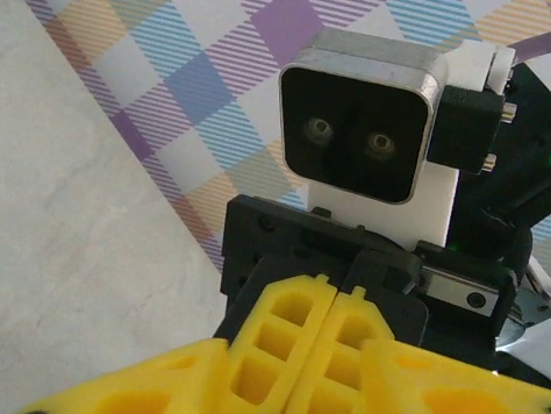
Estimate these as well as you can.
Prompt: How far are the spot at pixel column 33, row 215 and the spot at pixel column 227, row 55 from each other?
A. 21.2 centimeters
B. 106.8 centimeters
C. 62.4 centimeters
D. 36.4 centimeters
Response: D. 36.4 centimeters

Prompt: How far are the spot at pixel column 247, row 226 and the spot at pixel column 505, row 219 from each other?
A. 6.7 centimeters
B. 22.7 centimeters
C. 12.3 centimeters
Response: C. 12.3 centimeters

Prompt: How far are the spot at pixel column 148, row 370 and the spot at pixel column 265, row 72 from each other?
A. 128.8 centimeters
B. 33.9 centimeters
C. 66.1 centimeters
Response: C. 66.1 centimeters

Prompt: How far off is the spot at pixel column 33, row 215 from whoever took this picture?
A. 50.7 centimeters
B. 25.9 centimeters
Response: A. 50.7 centimeters

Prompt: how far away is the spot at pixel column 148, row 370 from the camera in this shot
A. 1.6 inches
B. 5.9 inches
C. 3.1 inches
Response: C. 3.1 inches

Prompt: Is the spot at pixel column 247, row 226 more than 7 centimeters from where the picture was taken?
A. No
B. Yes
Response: B. Yes

